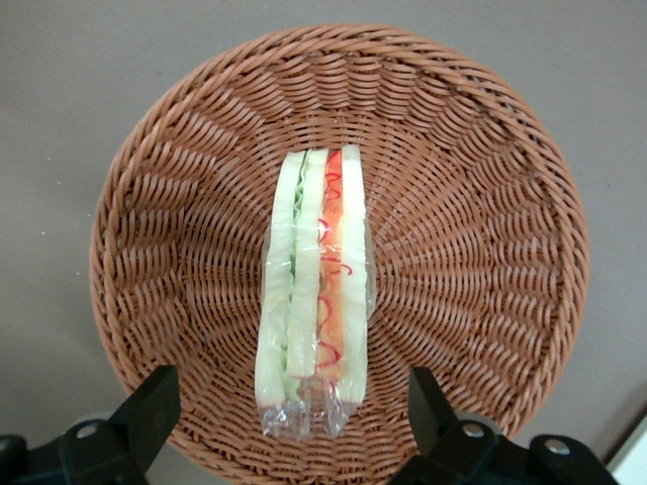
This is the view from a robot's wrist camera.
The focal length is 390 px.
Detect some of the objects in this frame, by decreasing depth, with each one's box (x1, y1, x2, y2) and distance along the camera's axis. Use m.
1. brown wicker basket: [90, 25, 588, 484], 0.266 m
2. wrapped sandwich: [255, 146, 374, 439], 0.161 m

